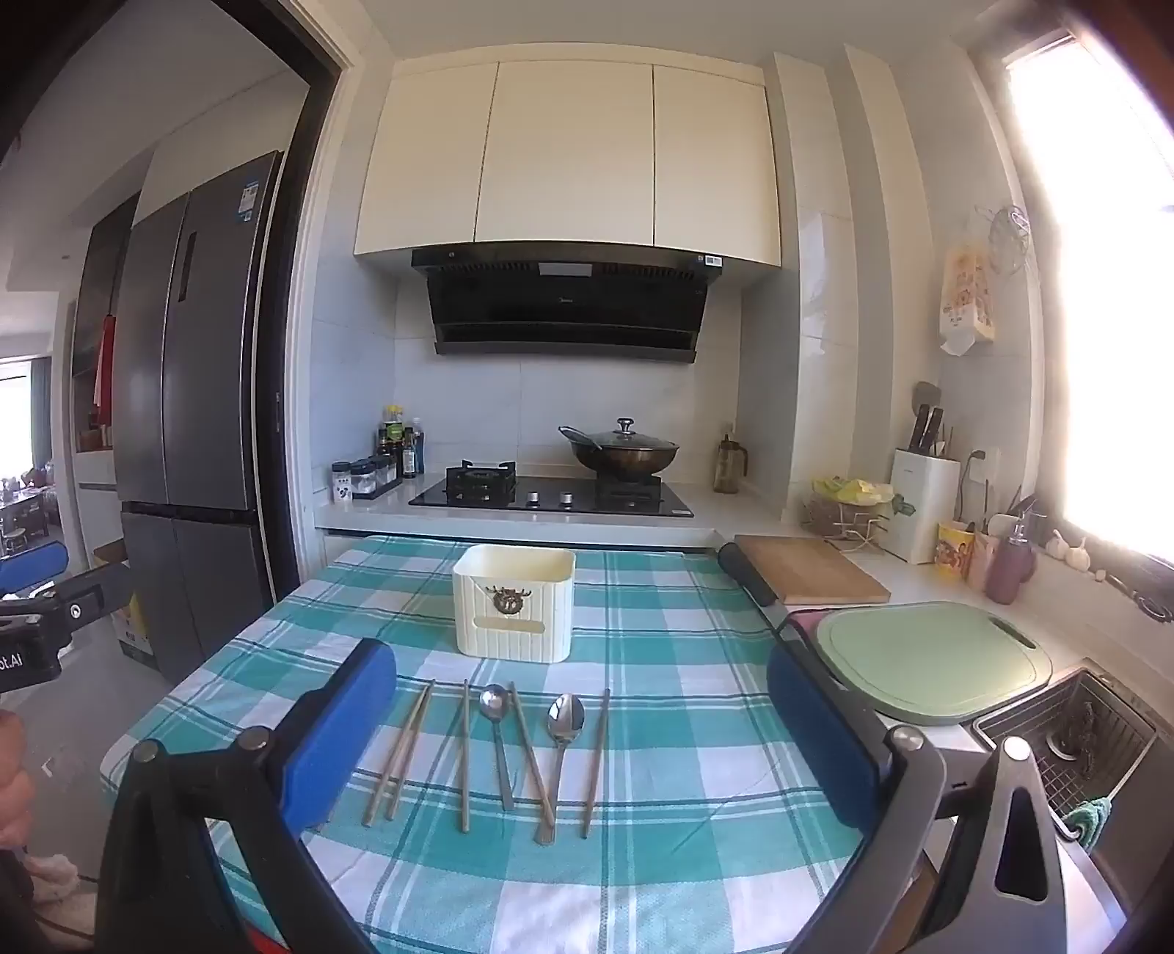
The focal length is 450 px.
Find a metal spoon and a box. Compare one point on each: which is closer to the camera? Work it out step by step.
Metal spoon: pixel (495, 700), depth ≈ 48.3 cm
Box: pixel (511, 594), depth ≈ 57.0 cm
Depths: 48.3 < 57.0
Closer: metal spoon
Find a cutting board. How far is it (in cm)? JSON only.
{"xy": [805, 571], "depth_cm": 73.5}
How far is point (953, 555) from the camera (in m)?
0.726
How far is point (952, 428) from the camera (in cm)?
80.5
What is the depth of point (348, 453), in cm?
123.7
